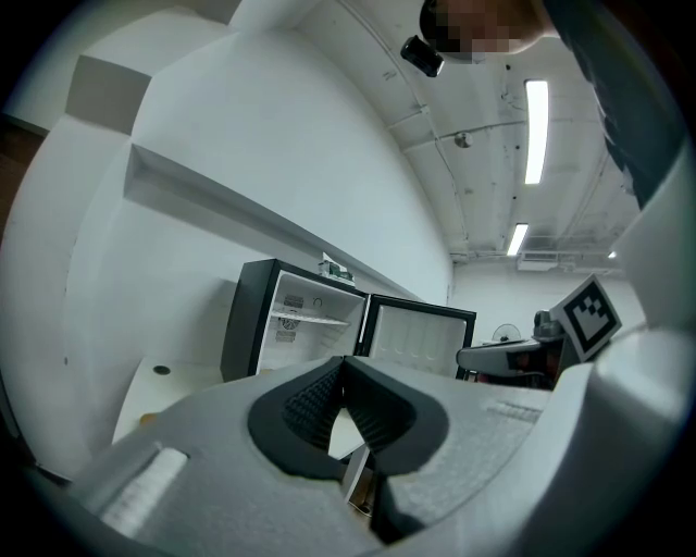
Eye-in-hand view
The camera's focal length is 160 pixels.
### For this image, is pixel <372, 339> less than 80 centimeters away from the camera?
yes

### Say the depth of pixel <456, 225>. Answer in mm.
2898 millimeters

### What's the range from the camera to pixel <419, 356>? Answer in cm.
55.3 centimeters

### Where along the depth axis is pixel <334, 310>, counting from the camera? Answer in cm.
74.2 centimeters

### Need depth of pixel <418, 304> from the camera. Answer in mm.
591 millimeters

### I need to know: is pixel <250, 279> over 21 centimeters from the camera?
yes

